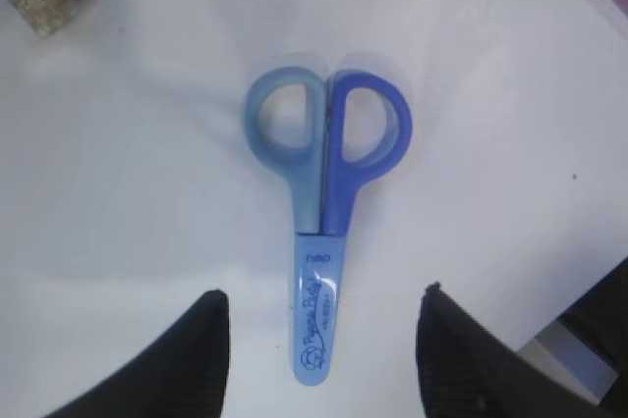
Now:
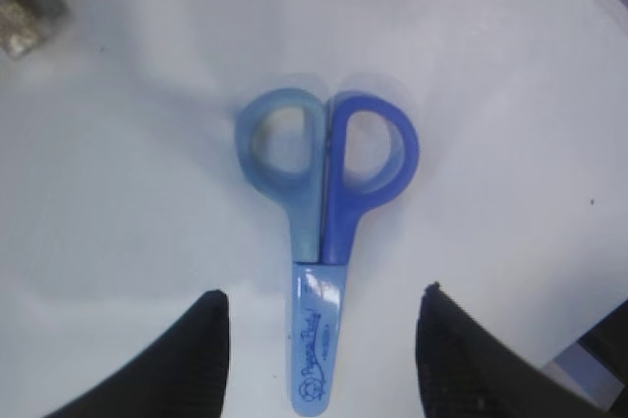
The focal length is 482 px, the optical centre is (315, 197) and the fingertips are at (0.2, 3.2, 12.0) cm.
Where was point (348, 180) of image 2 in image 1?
[347, 154]
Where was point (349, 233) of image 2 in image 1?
[348, 204]
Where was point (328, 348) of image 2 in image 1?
[328, 318]
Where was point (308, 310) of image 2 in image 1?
[309, 280]
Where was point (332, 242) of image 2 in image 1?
[332, 214]
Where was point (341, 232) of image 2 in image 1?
[340, 203]
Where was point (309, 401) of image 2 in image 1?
[310, 370]
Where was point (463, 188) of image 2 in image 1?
[453, 163]
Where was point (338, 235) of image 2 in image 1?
[338, 207]
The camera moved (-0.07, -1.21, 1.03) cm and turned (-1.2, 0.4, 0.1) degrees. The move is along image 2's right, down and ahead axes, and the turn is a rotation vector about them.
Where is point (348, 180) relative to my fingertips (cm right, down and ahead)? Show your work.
Match in image 1: (347, 154)
Lens distortion: small
With the camera's turn undone = (347, 154) rotated by (1.2, -0.4, -0.1) degrees = (344, 144)
Parallax in y = 144 - 180 = -36 px
Pixels from centre = 144 - 197 = -53 px
Depth = (focal length * move down - pixels from centre * move ahead) / parallax = (482 * (-1.21) - (-53) * 1.03) / (-36) = (-583.22 - (-54.59)) / (-36) = -528.63 / (-36) = 14.7 cm
Right of the camera = (x - centre x) * depth / focal length = (348 - 315) * 14.7 / 482 = 1.0 cm
Down from the camera = (y - centre y) * depth / focal length = (180 - 197) * 14.7 / 482 = -0.5 cm
Offset = (right, down, depth) - fingertips = (1.0, -0.5, 14.7) - (0.2, 3.2, 12.0) = (0.8, -3.7, 2.7) cm
Between the fingers? no
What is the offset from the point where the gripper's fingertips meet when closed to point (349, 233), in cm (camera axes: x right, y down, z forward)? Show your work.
Match in image 1: (348, 204)
Lens distortion: small
With the camera's turn undone = (348, 204) rotated by (1.2, -0.4, -0.1) degrees = (345, 194)
Parallax in y = 194 - 233 = -39 px
Pixels from centre = 194 - 197 = -3 px
Depth = (focal length * move down - pixels from centre * move ahead) / parallax = (482 * (-1.21) - (-3) * 1.03) / (-39) = (-583.22 - (-3.09)) / (-39) = -580.13 / (-39) = 14.9 cm
Right of the camera = (x - centre x) * depth / focal length = (349 - 315) * 14.9 / 482 = 1.1 cm
Down from the camera = (y - centre y) * depth / focal length = (233 - 197) * 14.9 / 482 = 1.1 cm
Offset = (right, down, depth) - fingertips = (1.1, 1.1, 14.9) - (0.2, 3.2, 12.0) = (0.9, -2.1, 2.9) cm
Between the fingers? no
